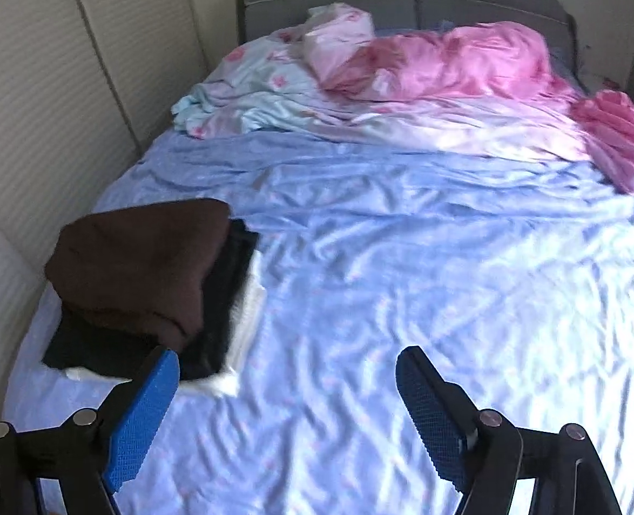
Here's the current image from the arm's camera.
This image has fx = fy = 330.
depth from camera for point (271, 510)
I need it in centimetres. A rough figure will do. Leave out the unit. 32
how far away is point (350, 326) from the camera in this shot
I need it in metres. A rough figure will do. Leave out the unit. 0.46
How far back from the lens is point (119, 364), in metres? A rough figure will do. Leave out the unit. 0.37
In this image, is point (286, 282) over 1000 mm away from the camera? no
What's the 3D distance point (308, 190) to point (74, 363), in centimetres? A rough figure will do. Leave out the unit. 50
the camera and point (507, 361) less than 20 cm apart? no
